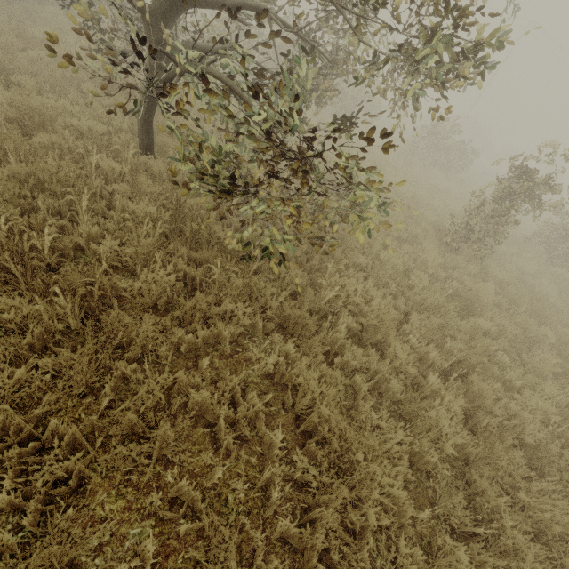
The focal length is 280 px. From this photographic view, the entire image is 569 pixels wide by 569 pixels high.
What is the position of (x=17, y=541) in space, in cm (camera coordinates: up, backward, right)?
(-178, -197, -185)

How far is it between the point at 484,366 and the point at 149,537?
4.82 m

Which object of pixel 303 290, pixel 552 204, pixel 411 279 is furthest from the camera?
pixel 552 204

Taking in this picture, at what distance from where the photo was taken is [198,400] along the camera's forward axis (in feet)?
8.76

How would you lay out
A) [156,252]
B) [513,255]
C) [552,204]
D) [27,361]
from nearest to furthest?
1. [27,361]
2. [156,252]
3. [552,204]
4. [513,255]

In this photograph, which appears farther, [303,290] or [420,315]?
[420,315]

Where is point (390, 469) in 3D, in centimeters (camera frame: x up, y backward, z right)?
(-170, -261, 97)

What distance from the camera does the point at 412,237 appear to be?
8.40 meters

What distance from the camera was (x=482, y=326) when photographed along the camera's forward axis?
18.3ft

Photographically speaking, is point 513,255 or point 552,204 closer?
point 552,204

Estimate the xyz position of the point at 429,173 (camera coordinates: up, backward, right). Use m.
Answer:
(5.59, -14.36, 7.34)

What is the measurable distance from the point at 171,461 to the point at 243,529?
0.85 metres

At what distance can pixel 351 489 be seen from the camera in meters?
2.99

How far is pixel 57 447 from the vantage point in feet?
7.86

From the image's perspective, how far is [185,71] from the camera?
4094 millimetres

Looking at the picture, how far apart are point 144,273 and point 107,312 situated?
0.60m

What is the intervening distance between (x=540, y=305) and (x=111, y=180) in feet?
34.4

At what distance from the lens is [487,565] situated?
2.73m

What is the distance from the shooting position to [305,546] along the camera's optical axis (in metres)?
2.39

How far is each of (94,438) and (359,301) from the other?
3.72 meters

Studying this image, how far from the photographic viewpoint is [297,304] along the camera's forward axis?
13.7 feet

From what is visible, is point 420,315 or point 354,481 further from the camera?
point 420,315
